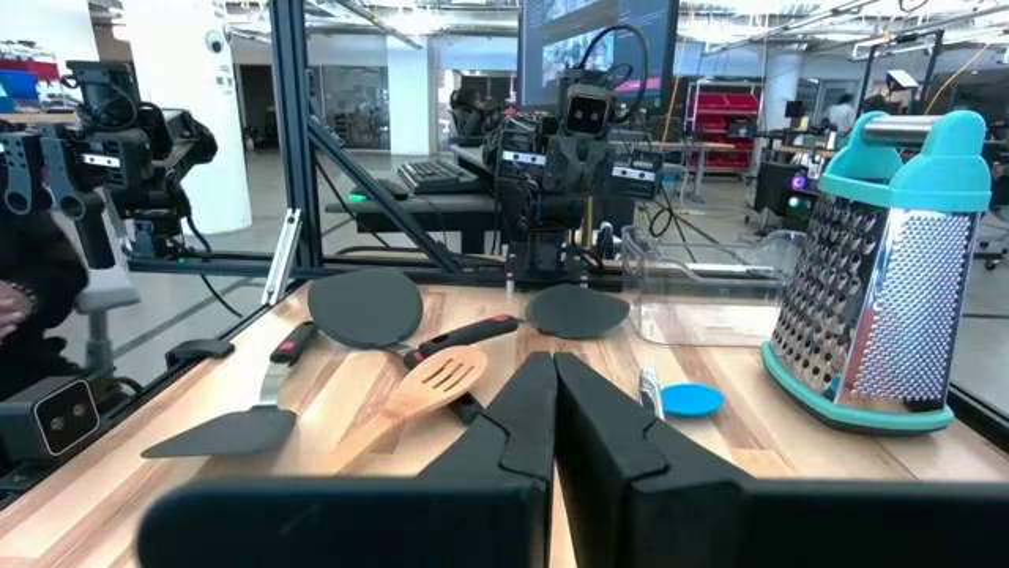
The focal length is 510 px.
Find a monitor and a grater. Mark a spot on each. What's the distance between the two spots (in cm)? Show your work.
Monitor: pixel (558, 22), depth ≈ 120.6 cm
Grater: pixel (856, 354), depth ≈ 41.5 cm
Gap in the image plane ≈ 69.6 cm
Depth gap = 120.6 − 41.5 = 79.1 cm
Total distance = √(gap in the image plane² + depth gap²) = √(69.6² + 79.1²) = 105.4 cm
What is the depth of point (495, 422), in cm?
7.2
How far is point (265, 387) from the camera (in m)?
0.451
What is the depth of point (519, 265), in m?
0.779
